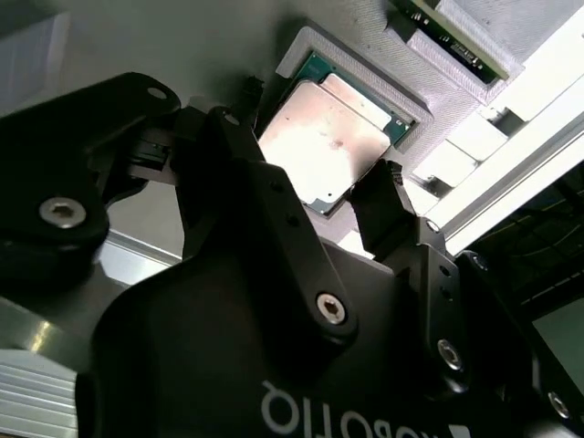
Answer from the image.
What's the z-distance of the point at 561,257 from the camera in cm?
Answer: Somewhere near 137.1 centimeters.
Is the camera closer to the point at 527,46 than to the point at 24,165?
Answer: No.
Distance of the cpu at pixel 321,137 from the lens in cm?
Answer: Depth: 13.9 centimeters.
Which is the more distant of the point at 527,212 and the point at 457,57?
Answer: My answer is the point at 527,212.
